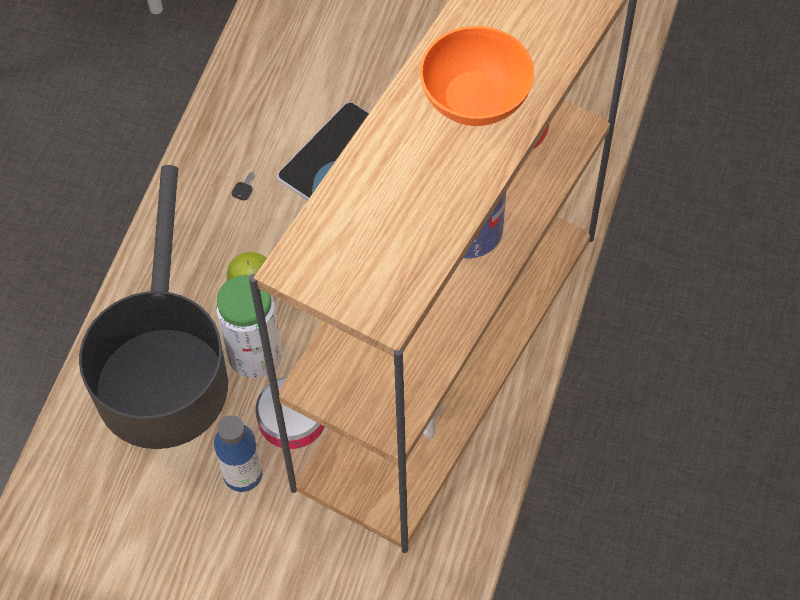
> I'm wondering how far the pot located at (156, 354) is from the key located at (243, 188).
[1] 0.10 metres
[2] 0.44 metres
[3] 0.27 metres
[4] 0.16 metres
3
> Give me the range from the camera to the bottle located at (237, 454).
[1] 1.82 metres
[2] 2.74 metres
1
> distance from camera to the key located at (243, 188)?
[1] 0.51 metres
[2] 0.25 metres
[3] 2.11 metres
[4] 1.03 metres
3
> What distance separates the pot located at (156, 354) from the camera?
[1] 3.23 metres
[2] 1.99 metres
2
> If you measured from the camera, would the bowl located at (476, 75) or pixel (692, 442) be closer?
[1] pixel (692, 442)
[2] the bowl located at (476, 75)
2
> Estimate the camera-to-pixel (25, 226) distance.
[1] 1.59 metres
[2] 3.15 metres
2
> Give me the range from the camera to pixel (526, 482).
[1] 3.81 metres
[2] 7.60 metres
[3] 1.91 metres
3
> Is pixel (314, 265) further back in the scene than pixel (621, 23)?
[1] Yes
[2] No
2
